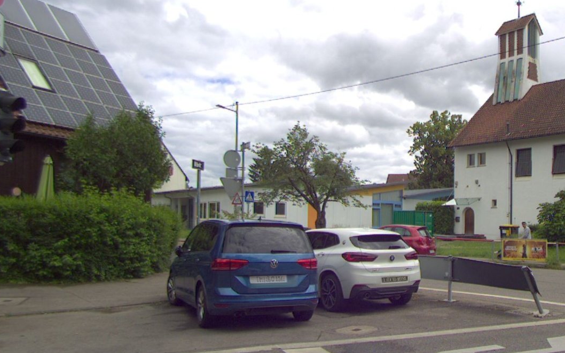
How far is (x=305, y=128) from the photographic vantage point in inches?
1346

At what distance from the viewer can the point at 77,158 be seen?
51.4 ft

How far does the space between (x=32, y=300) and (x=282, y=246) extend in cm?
511

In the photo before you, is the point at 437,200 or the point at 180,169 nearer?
the point at 437,200

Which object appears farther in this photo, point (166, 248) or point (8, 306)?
point (166, 248)

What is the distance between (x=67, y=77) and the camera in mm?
19523

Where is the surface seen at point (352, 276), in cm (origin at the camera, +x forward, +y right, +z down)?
(915, 124, 170)

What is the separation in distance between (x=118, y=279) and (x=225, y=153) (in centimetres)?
668

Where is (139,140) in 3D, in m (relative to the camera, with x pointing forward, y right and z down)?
(15.94, -3.95, -0.95)

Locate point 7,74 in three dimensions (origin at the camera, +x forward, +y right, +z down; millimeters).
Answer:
(17611, -8041, -2862)

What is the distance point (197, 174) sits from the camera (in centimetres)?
1265

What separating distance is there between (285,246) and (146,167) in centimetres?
959

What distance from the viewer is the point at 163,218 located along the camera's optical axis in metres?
15.4

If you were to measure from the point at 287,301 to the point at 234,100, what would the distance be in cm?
2572

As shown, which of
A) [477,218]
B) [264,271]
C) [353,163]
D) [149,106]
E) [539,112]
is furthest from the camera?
[477,218]

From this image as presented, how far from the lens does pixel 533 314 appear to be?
8.11 m

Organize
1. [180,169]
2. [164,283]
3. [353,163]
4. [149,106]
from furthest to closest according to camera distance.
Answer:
[180,169]
[353,163]
[149,106]
[164,283]

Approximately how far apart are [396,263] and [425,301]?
105cm

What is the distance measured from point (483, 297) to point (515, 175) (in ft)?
111

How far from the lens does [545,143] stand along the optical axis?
38.4 meters

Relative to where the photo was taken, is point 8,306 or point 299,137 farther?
point 299,137

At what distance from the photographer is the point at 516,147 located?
134 feet

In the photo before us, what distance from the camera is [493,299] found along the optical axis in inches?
383
